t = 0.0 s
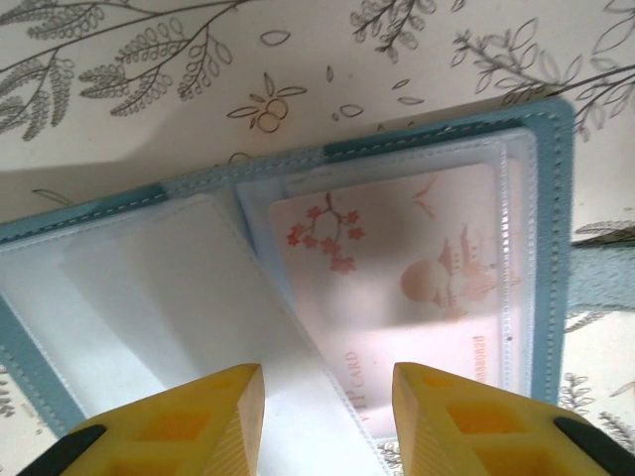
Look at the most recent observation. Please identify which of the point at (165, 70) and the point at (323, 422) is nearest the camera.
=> The point at (165, 70).
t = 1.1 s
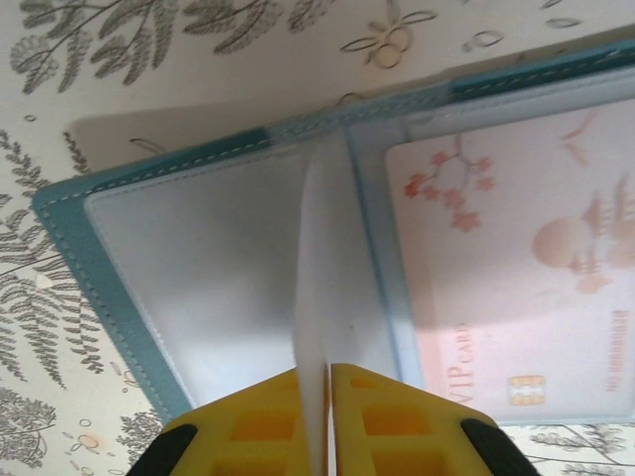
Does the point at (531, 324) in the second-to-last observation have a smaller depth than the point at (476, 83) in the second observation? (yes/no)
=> No.
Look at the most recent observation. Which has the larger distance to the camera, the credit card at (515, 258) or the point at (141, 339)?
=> The point at (141, 339).
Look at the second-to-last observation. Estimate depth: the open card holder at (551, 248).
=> 4.2 inches.
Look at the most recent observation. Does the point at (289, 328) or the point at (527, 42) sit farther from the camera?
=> The point at (289, 328).
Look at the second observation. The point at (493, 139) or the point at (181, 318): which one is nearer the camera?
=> The point at (493, 139).
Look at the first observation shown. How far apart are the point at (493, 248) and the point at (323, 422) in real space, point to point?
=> 3.0 inches.
